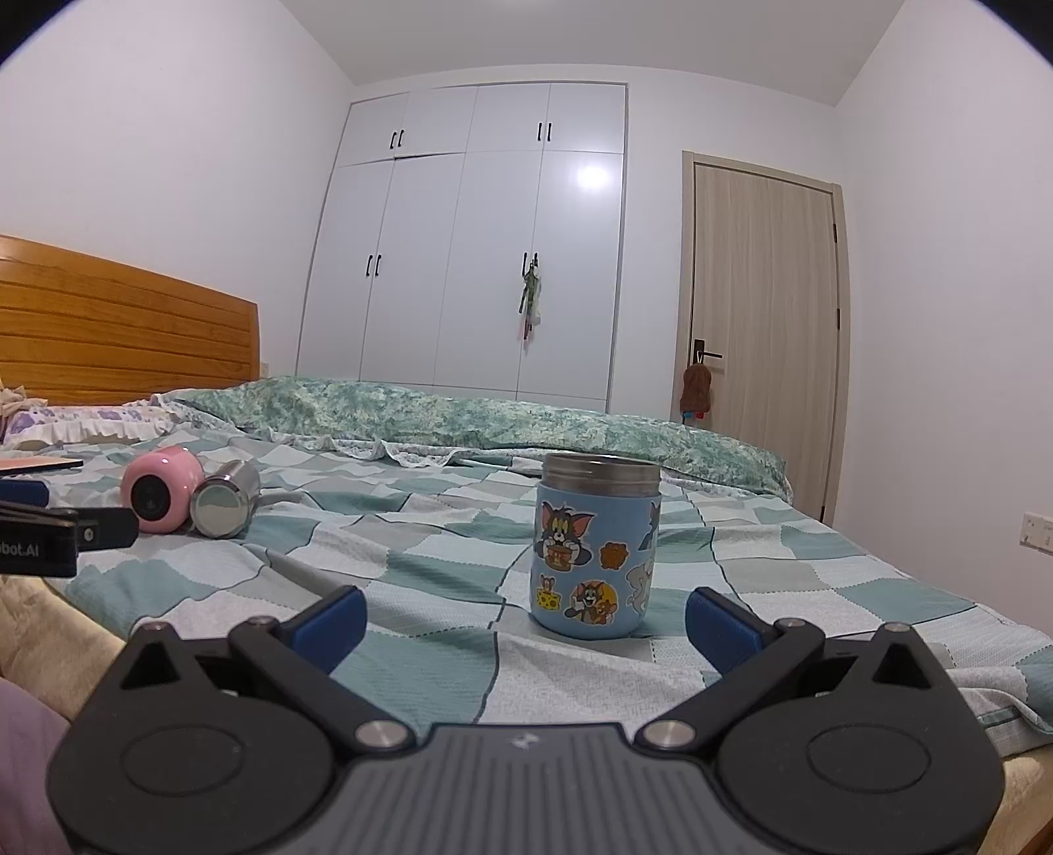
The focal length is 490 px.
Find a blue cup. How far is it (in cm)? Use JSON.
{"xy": [597, 503], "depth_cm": 27.9}
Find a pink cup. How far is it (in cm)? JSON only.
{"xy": [158, 482], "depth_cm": 35.9}
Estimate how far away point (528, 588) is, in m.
0.369
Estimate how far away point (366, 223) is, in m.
2.330
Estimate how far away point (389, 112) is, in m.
2.248
